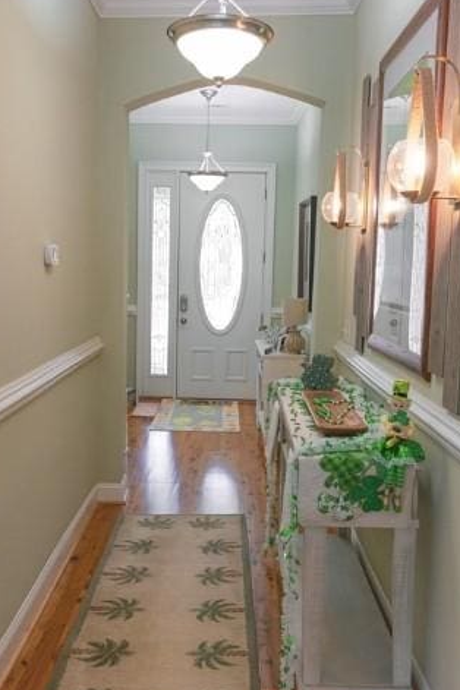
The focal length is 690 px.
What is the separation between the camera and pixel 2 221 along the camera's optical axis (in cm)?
225

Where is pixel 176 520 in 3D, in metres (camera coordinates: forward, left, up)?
(3.85, 0.30, -0.99)

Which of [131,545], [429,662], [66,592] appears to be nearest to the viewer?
[429,662]

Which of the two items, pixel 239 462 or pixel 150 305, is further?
pixel 150 305

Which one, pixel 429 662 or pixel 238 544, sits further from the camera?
pixel 238 544

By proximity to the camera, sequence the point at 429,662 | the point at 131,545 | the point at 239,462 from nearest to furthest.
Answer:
the point at 429,662 < the point at 131,545 < the point at 239,462

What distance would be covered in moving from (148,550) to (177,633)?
0.84 m

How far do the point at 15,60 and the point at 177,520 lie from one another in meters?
2.50

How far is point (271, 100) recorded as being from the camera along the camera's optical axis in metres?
5.98

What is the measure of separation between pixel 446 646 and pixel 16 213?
1.96 metres

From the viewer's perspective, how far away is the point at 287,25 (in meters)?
3.79

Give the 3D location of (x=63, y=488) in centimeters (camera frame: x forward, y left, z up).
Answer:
(325, 79, -68)

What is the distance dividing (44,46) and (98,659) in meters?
2.35

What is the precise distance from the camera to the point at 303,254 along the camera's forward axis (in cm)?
572

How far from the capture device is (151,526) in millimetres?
3751

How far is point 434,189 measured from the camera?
192 cm

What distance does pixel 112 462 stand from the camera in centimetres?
413

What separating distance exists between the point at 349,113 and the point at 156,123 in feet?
11.4

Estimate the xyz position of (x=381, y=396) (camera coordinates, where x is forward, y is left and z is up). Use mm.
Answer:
(2853, -616, -210)

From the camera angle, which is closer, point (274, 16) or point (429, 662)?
point (429, 662)

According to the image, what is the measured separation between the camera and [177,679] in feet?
7.61

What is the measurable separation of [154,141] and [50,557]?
4873 mm

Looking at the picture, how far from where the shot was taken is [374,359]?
307 cm
